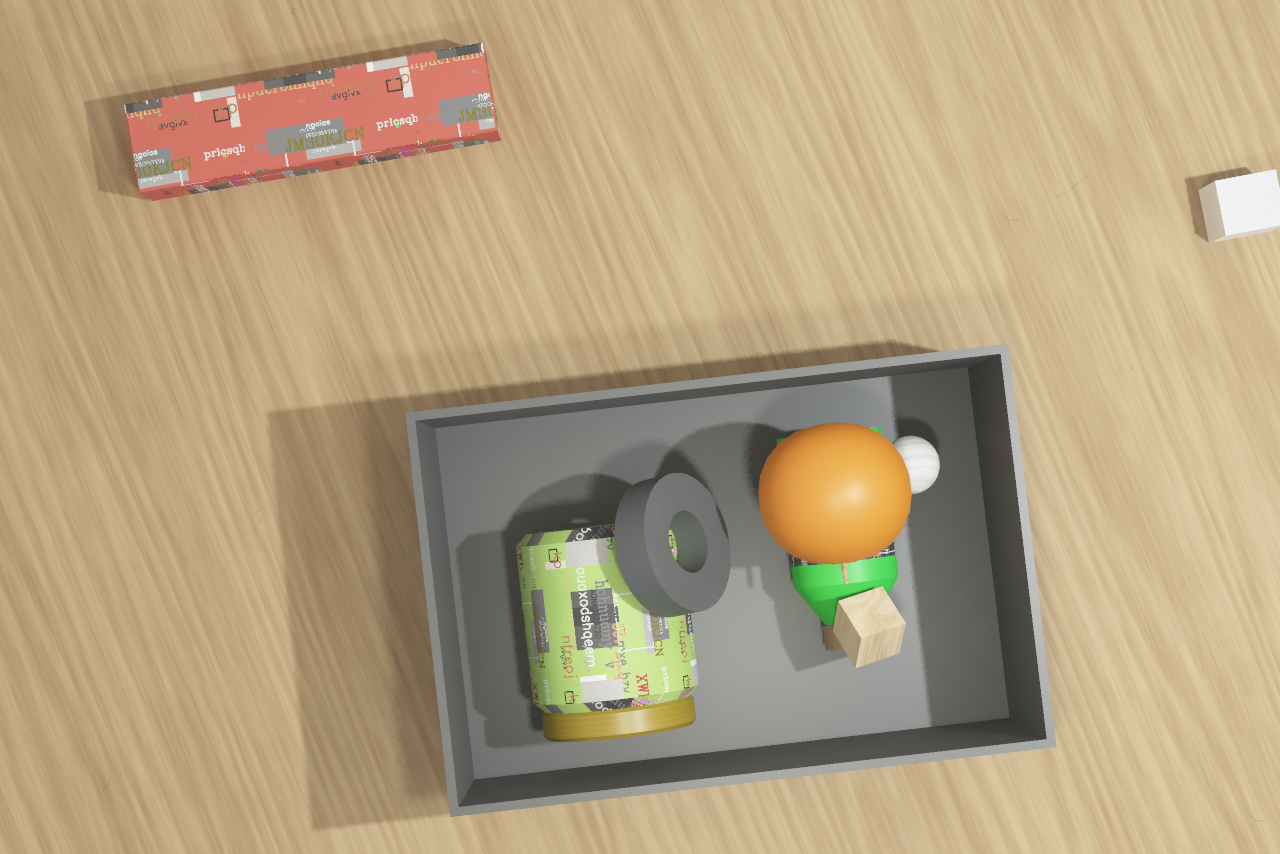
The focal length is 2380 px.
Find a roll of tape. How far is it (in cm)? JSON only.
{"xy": [654, 552], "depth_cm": 117.9}
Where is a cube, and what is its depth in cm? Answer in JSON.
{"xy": [869, 627], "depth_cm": 121.2}
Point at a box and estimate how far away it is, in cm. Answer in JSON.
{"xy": [312, 122], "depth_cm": 126.3}
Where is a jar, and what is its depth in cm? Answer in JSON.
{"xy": [600, 642], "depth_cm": 120.1}
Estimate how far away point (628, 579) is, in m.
1.19
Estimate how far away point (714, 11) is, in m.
1.30
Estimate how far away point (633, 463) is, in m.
1.29
